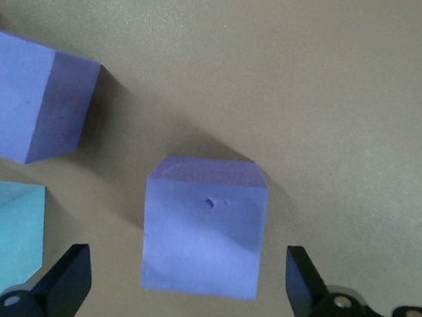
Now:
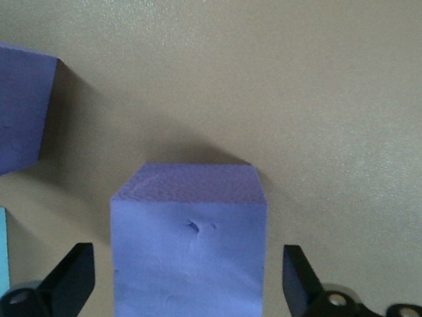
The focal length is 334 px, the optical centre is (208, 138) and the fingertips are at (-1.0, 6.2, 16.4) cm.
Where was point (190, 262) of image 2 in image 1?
[205, 230]
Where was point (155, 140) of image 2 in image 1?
[176, 137]
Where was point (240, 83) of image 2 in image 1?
[249, 95]
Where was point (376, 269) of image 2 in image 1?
[354, 257]
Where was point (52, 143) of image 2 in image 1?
[90, 134]
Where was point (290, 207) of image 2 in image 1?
[285, 199]
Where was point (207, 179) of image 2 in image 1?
[219, 169]
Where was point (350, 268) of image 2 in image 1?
[331, 255]
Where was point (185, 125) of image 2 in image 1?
[202, 126]
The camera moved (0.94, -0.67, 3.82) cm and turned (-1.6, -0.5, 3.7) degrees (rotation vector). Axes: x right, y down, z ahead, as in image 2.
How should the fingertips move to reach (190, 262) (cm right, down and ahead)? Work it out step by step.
In image 1: (205, 230)
Lens distortion: small
Corrected for the turn = (205, 230) rotated by (1.6, 0.5, -3.7) degrees = (214, 220)
Disparity in y = 220 - 262 = -42 px
Pixels from centre = 220 - 138 = 82 px
Depth = (focal length * move down - pixels from centre * move ahead) / disparity = (334 * (-0.67) - 82 * 3.82) / (-42) = (-223.78 - 313.24) / (-42) = -537.02 / (-42) = 12.8 cm
Right of the camera = (x - centre x) * depth / focal length = (190 - 208) * 12.8 / 334 = -0.7 cm
Down from the camera = (y - centre y) * depth / focal length = (262 - 138) * 12.8 / 334 = 4.8 cm
From the fingertips = (right, down, depth) - fingertips = (-0.7, 4.8, 12.8) - (-1.0, 6.2, 16.4) = (0.3, -1.4, -3.6) cm
Between the fingers? maybe
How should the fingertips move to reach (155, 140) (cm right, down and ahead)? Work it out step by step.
In image 1: (176, 137)
Lens distortion: small
Corrected for the turn = (176, 137) rotated by (1.6, 0.5, -3.7) degrees = (179, 130)
Disparity in x = 179 - 155 = 24 px
Pixels from centre = 179 - 208 = -29 px
Depth = (focal length * move right - pixels from centre * move ahead) / disparity = (334 * 0.94 - (-29) * 3.82) / 24 = (313.96 - (-110.78)) / 24 = 424.74 / 24 = 17.7 cm
Right of the camera = (x - centre x) * depth / focal length = (155 - 208) * 17.7 / 334 = -2.8 cm
Down from the camera = (y - centre y) * depth / focal length = (140 - 138) * 17.7 / 334 = 0.1 cm
From the fingertips = (right, down, depth) - fingertips = (-2.8, 0.1, 17.7) - (-1.0, 6.2, 16.4) = (-1.8, -6.1, 1.3) cm
Between the fingers? no
